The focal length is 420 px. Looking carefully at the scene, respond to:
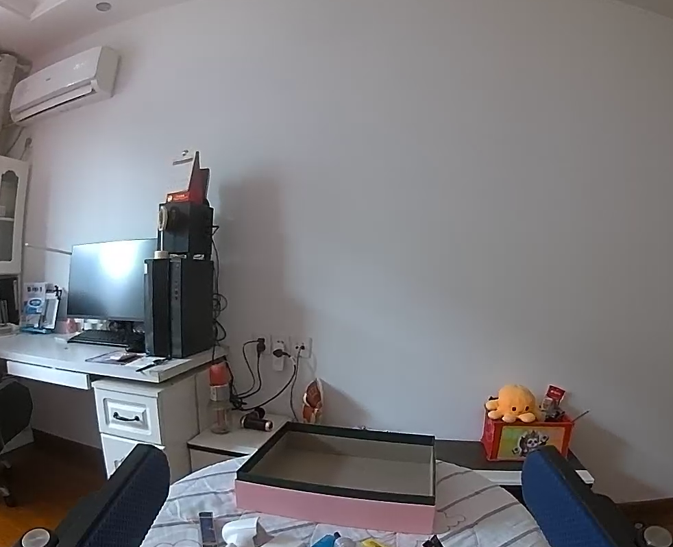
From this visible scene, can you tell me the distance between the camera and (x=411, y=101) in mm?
1670

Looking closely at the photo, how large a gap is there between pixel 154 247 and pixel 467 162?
1.33 meters

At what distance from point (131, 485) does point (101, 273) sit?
192.4 centimetres

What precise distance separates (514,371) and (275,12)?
1.98 metres

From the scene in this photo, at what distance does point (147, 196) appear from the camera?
73.80 inches

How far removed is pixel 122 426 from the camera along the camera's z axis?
4.098 ft

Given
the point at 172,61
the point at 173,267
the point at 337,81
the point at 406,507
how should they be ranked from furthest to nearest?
1. the point at 172,61
2. the point at 337,81
3. the point at 173,267
4. the point at 406,507

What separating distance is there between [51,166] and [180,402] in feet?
5.67

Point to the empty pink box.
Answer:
[338,477]

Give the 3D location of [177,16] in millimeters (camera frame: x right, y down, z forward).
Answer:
(-867, -1451, 1913)

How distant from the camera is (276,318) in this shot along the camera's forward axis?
5.656ft

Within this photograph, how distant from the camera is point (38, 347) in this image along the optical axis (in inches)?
59.88

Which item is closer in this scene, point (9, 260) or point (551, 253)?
point (551, 253)

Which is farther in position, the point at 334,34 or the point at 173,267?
the point at 334,34

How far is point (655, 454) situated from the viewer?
139.3 centimetres

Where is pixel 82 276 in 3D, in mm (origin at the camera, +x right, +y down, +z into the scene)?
(-1190, -20, 1736)

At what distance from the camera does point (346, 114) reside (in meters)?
1.72

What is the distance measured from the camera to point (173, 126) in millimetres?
1870
